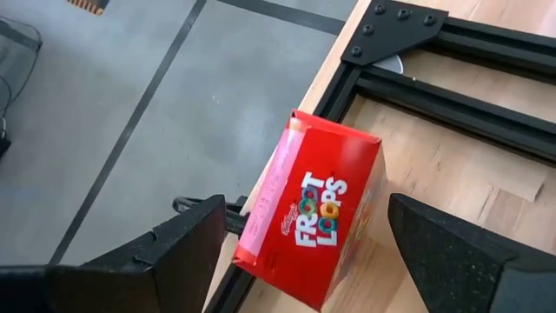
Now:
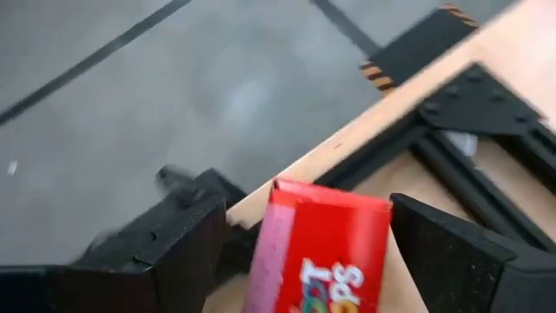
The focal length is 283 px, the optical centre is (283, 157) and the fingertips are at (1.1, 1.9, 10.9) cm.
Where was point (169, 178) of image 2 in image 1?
[180, 206]
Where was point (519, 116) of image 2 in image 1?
[427, 21]
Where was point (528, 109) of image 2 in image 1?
[432, 11]
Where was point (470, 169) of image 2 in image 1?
[410, 84]
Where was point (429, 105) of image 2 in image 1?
[352, 51]
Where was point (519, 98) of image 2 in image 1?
[420, 7]
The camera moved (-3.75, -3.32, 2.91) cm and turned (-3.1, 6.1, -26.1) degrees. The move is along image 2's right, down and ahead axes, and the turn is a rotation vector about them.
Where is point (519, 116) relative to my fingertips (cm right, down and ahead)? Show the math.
In image 1: (427, 21)
Lens distortion: small
With the camera's turn undone = (427, 21) rotated by (3.1, -6.1, 26.1) degrees = (440, 79)
Parallax in x = 440 - 519 = -79 px
Pixels from centre = 440 - 283 = 157 px
Depth = (focal length * move right - pixels from centre * move ahead) / parallax = (283 * (-3.75) - 157 * 2.91) / (-79) = (-1061.25 - 456.87) / (-79) = -1518.12 / (-79) = 19.2 cm
Right of the camera: about 16.2 cm
Down from the camera: about -2.8 cm
From the fingertips = (right, down, depth) - fingertips = (16.2, -2.8, 19.2) - (1.1, 1.9, 10.9) = (15.1, -4.7, 8.3) cm
Would closing now pinch that exact spot? no
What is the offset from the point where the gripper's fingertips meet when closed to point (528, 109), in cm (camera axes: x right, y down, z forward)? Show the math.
In image 1: (432, 11)
Lens distortion: small
With the camera's turn undone = (432, 11) rotated by (3.1, -6.1, 26.1) degrees = (448, 73)
Parallax in x = 448 - 528 = -80 px
Pixels from centre = 448 - 283 = 165 px
Depth = (focal length * move right - pixels from centre * move ahead) / parallax = (283 * (-3.75) - 165 * 2.91) / (-80) = (-1061.25 - 480.15) / (-80) = -1541.4 / (-80) = 19.3 cm
Right of the camera: about 16.9 cm
Down from the camera: about -3.2 cm
From the fingertips = (right, down, depth) - fingertips = (16.9, -3.2, 19.3) - (1.1, 1.9, 10.9) = (15.8, -5.1, 8.4) cm
Would closing now pinch that exact spot? no
